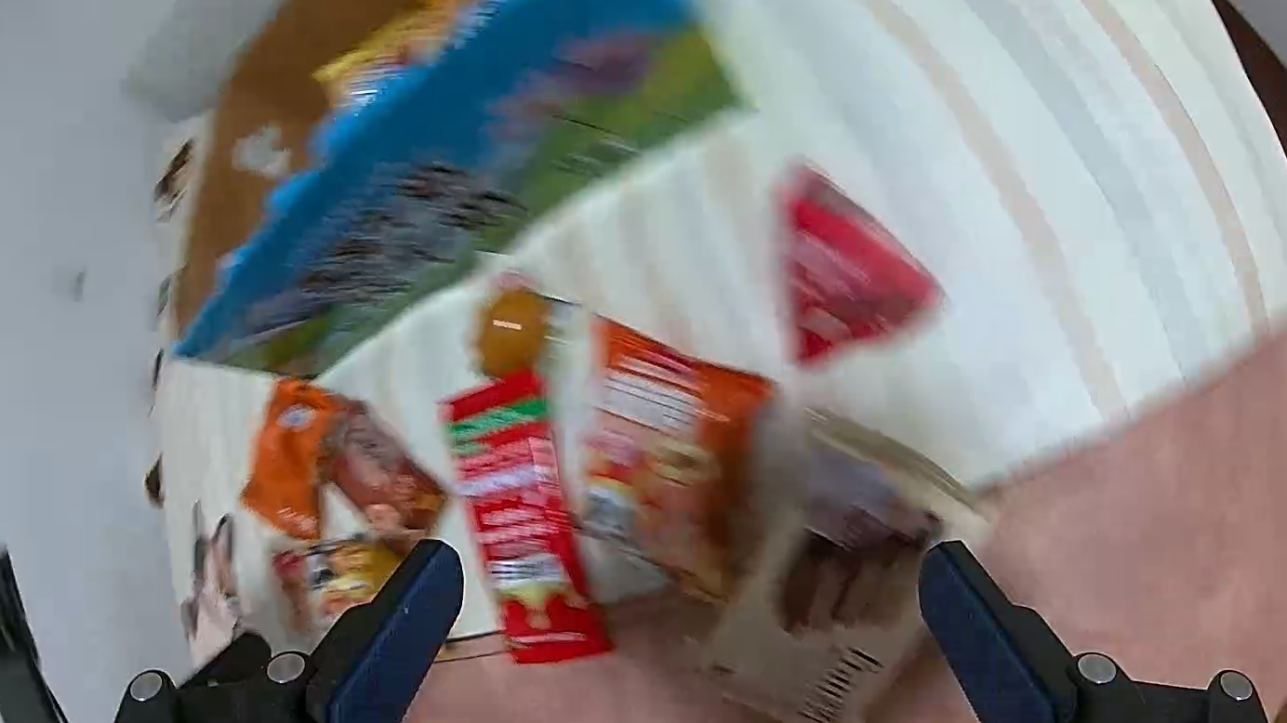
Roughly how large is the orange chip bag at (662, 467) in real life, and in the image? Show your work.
True size ≈ 7.8 cm
Edges: (644, 560), (685, 356)
Apparent size = √((685 - 644)² + (560 - 356)²) = 208 px
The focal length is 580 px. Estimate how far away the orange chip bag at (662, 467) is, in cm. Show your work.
Distance from the camera = focal length × true size / apparent size = 580 × 7.8 / 208 = 21.8 cm
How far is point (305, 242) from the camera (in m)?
0.192
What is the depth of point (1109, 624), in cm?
14.0
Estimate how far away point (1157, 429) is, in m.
0.138
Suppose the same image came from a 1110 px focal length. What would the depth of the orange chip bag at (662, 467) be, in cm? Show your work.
Distance from the camera = focal length × true size / apparent size = 1110 × 7.8 / 208 = 41.6 cm
